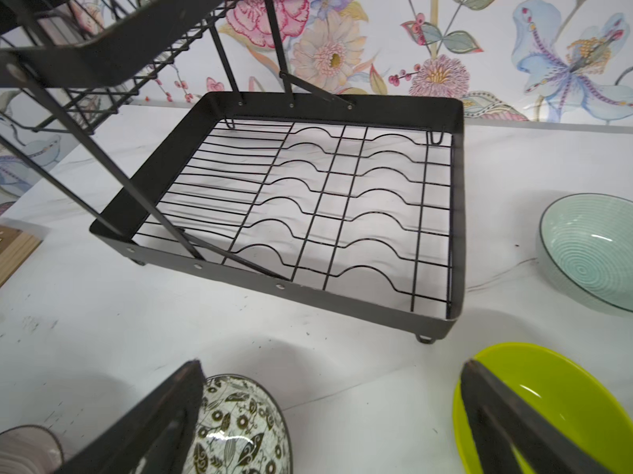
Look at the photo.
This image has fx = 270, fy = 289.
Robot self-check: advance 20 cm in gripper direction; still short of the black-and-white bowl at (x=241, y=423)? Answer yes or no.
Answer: No.
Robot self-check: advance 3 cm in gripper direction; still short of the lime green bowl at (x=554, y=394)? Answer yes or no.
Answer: Yes.
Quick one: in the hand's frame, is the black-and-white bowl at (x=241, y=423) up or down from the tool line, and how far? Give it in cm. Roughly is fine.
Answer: 17 cm down.
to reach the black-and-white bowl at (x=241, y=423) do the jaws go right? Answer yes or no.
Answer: No.
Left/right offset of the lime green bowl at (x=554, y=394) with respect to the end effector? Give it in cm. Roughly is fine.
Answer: 18 cm right.
